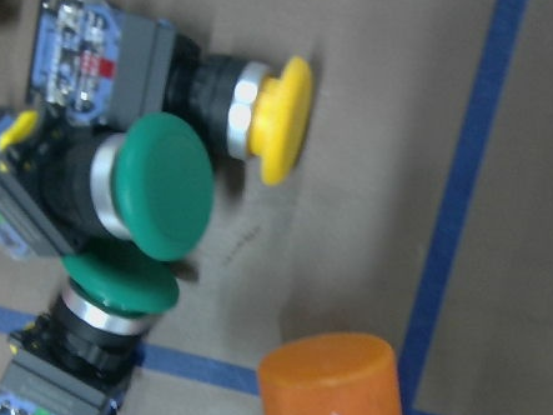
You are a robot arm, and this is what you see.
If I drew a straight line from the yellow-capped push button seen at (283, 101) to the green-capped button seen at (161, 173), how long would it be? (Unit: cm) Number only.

4.2

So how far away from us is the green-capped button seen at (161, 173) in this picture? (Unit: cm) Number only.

15.3

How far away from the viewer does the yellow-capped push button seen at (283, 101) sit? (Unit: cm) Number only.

16.7

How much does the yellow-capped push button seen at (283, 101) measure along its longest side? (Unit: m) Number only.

0.037

